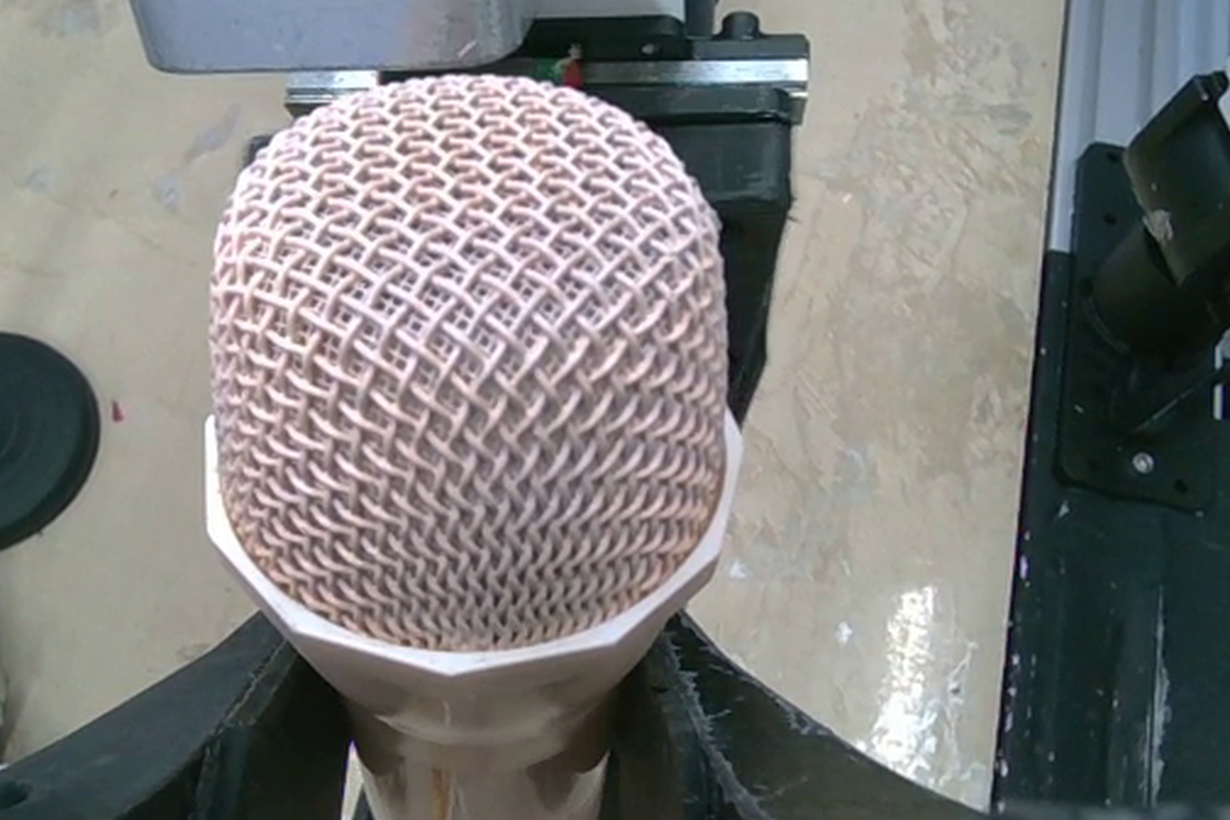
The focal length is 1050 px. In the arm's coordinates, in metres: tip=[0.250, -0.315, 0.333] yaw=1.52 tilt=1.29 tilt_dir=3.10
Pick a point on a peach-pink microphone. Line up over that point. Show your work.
Peach-pink microphone: pixel (477, 440)
Spot straight below the gripper: (484, 586)
Offset right in the picture ≈ 0.004 m
Offset up in the picture ≈ -0.010 m, ignoring height (the point only appears above the landing spot because of the viewpoint)
Picture right, in the arm's axes = (cos(yaw), sin(yaw)) = (cos(1.52), sin(1.52)) = (0.051, 0.999)
Picture up, in the arm's axes = (-sin(yaw), cos(yaw)) = (-0.999, 0.051)
Move = offset right × picture right + offset up × picture up = 0.004 × (0.051, 0.999) + (-0.010) × (-0.999, 0.051) = (0.010, 0.003) m
Target = tip + move = (0.250, -0.315) + (0.010, 0.003) = (0.260, -0.312) m
Distance to move = √(0.010² + 0.003²) = 0.010 m
Lined up before moving (within 0.02 m)? 0.010 < 0.02, so yes
